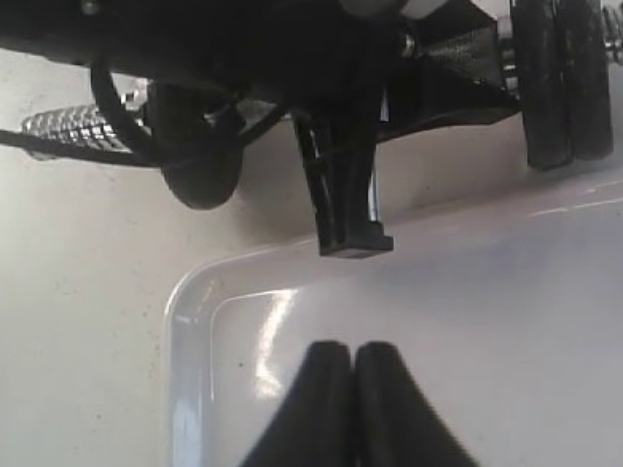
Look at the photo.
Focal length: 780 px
* **the plate at (x=585, y=39) camera distance:** 10.5 in
* **the spot at (x=239, y=204) distance from viewpoint:** 16.1 in
* **nearest to cam (the spot at (x=407, y=238)|the spot at (x=521, y=18)):** the spot at (x=521, y=18)
* **front-most of the spot at (x=123, y=286), the inner disc at (x=531, y=45):** the inner disc at (x=531, y=45)
* **lens-to-spot at (x=322, y=125) distance:** 11.1 in
* **the spot at (x=123, y=243) depth:** 16.9 in
